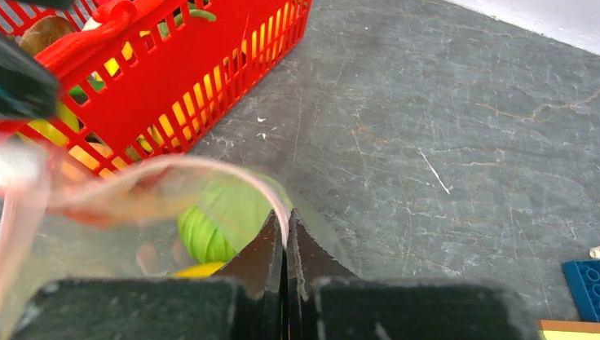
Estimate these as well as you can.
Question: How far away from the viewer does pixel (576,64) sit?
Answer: Depth: 0.539 m.

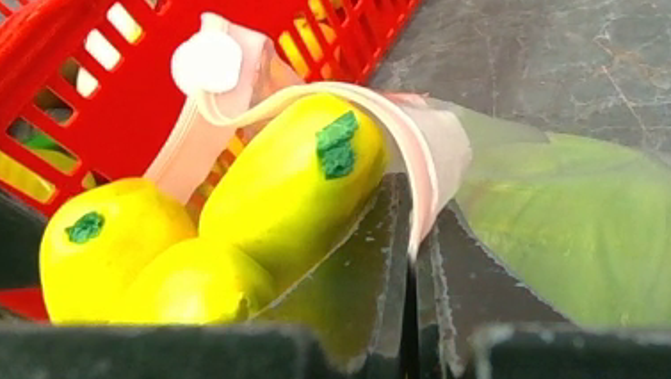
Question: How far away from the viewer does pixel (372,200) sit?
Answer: Depth: 0.132 m.

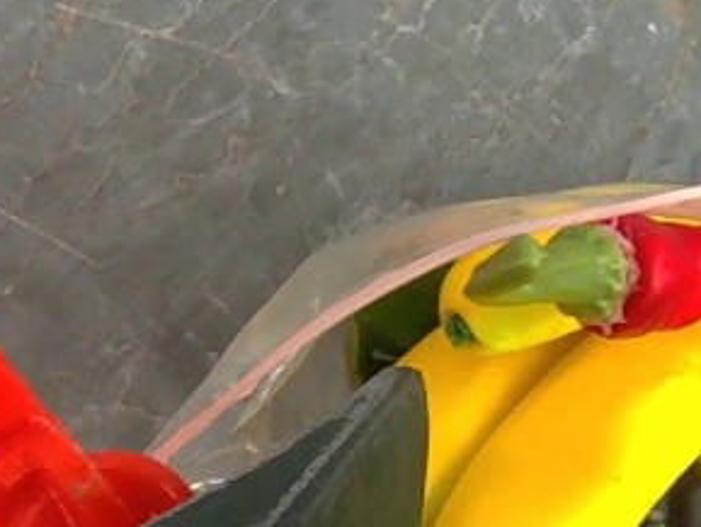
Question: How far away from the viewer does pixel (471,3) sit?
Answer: Depth: 0.445 m.

